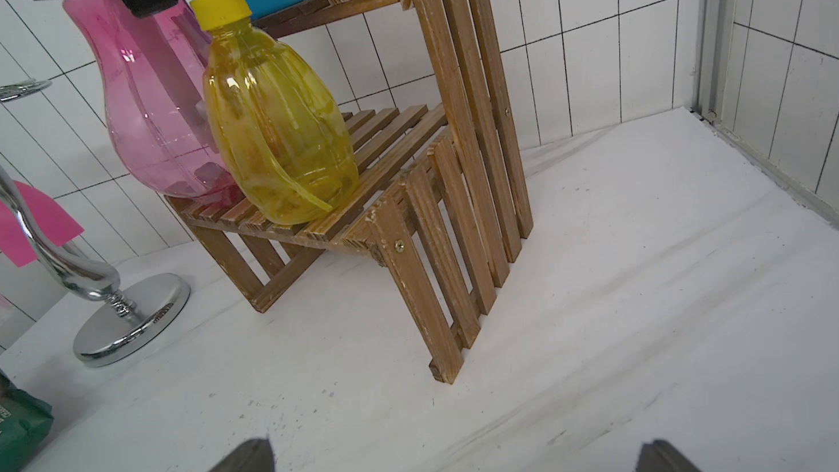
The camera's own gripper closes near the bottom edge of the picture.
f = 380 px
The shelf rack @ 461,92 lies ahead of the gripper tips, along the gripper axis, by 25.4 cm.
